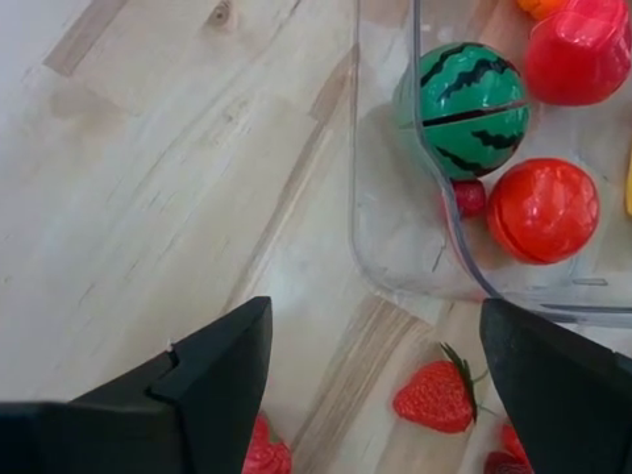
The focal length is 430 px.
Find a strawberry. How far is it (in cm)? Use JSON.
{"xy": [433, 402], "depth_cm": 19.5}
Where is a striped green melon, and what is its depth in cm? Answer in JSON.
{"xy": [474, 107], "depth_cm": 18.1}
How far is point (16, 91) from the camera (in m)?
0.179
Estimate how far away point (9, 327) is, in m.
0.168
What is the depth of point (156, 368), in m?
0.067
